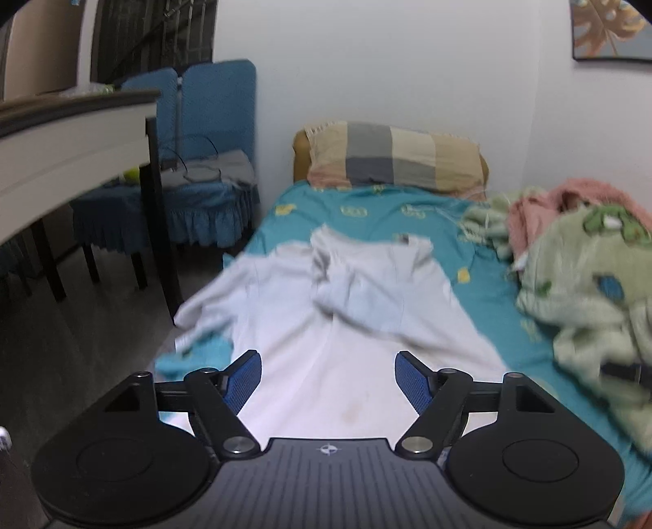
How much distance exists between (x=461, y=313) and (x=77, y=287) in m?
1.565

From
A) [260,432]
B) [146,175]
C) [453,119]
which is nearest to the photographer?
[260,432]

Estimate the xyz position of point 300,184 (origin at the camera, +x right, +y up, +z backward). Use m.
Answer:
(-0.105, 0.366, -1.067)

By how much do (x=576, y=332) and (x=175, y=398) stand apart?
1.802ft

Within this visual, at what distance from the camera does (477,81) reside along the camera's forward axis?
102.7 centimetres

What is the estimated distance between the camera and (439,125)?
1159 mm

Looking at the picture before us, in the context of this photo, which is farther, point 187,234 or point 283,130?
point 283,130

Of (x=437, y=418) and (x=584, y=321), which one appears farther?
(x=584, y=321)

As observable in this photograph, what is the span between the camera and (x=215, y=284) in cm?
50.6

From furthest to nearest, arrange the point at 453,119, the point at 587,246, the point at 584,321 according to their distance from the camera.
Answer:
1. the point at 453,119
2. the point at 587,246
3. the point at 584,321

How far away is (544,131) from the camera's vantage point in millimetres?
1011

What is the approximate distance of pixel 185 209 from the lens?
0.993 m

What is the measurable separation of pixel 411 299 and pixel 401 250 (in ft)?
0.397

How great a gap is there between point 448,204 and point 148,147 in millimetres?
932

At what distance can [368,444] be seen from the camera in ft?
0.197

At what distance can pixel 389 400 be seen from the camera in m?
0.319

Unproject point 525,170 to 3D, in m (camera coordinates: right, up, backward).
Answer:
(0.985, 0.568, -1.211)

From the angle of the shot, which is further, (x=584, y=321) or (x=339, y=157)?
(x=339, y=157)

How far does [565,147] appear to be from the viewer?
88.6 cm

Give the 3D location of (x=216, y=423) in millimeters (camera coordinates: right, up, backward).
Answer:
(-28, -35, -68)

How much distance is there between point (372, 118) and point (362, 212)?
0.625 metres

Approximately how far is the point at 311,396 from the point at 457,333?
237 millimetres

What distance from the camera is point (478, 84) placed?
3.393 ft
